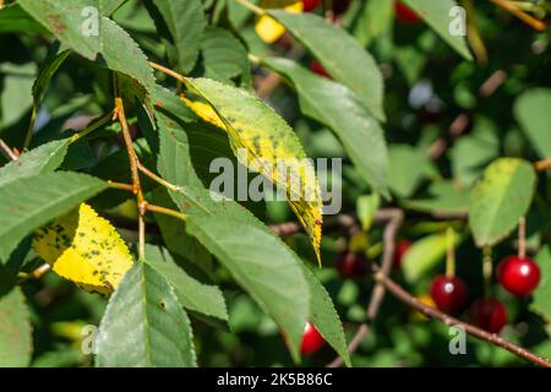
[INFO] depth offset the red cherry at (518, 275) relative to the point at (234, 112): 8.7 in.
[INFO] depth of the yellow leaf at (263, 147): 16.1 in.
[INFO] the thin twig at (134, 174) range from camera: 16.0 in.
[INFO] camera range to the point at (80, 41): 14.9 in.
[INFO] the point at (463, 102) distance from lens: 33.4 in.
